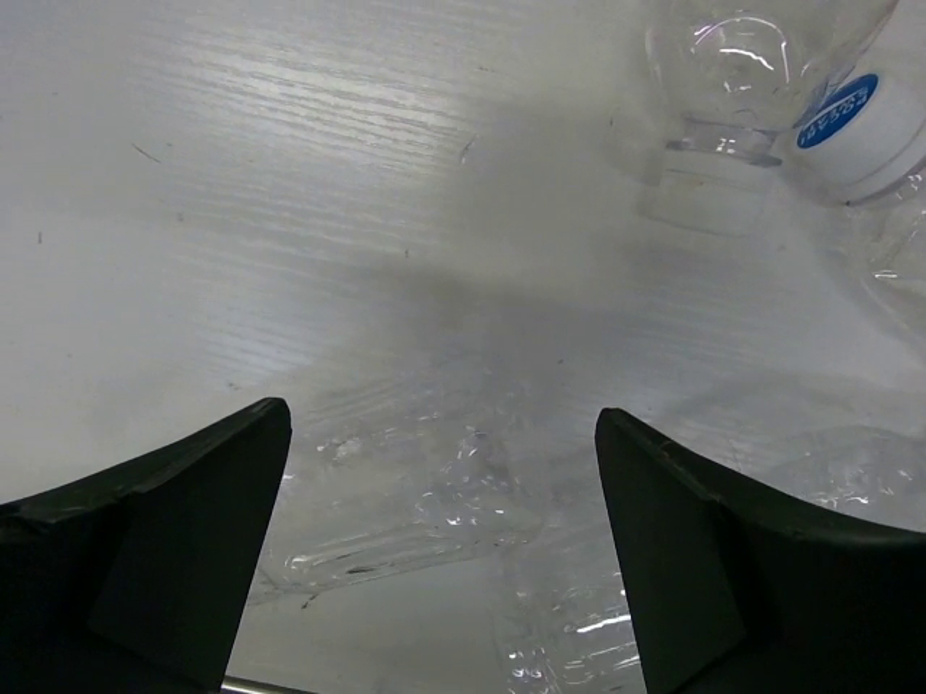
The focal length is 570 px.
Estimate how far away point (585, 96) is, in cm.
19.1
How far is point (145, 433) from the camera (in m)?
0.238
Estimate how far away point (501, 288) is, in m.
0.213
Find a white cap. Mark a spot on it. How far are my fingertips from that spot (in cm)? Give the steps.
Where the fingertips would meet: at (439, 416), depth ≈ 14.9 cm
White cap: at (863, 143), depth ≈ 15.4 cm
Forward = object depth − fingertip depth = 15.4 − 14.9 = 0.5 cm
Right of the fingertips ≈ 11.6 cm
Down from the fingertips ≈ -7.4 cm
Straight-line distance = √(forward² + right² + down²) = √(0.5² + 11.6² + (-7.4)²) = 13.8 cm
